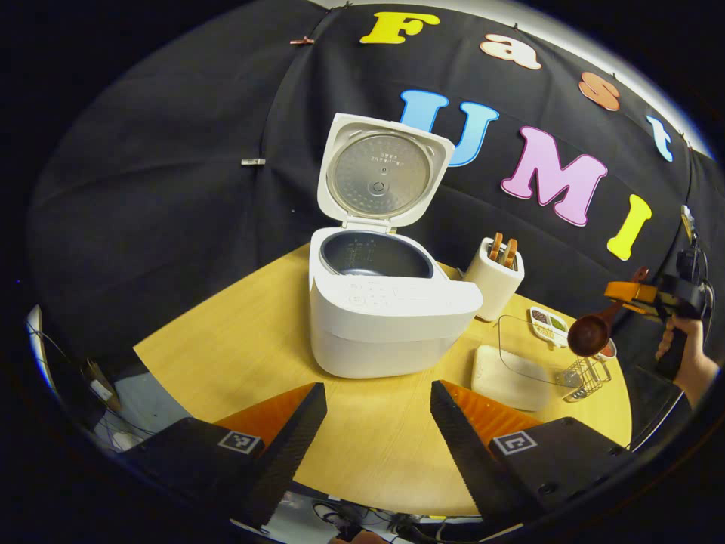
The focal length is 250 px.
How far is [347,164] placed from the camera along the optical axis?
40.3 centimetres

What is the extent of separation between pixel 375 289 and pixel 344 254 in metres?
0.24

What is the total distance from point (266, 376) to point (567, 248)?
95.6 centimetres

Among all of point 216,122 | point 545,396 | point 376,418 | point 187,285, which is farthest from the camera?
point 187,285

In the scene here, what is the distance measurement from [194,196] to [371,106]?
0.70m

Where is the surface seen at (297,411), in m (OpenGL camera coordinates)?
(-0.035, -0.081, -0.103)

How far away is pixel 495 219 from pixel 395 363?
64.2 cm

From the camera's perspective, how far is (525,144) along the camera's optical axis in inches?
20.95

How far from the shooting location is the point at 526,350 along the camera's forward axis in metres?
0.47

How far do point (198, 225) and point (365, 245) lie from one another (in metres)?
0.65

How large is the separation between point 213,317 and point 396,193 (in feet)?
1.50

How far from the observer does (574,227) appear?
1.882 feet

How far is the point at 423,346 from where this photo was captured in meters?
0.29

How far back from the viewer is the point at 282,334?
408 mm

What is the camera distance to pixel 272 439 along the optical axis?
2.94 inches

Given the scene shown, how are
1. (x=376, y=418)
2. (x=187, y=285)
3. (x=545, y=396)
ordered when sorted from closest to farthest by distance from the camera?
1. (x=376, y=418)
2. (x=545, y=396)
3. (x=187, y=285)

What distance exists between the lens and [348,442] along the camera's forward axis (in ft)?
0.82

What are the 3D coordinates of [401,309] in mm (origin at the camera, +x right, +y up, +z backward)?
(41, -45, -252)

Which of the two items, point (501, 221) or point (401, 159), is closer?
point (401, 159)

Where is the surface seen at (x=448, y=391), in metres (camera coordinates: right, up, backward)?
(0.050, -0.080, -0.121)

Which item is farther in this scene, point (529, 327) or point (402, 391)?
point (529, 327)

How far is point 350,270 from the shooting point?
0.53 metres

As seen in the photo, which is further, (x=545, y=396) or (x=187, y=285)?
(x=187, y=285)
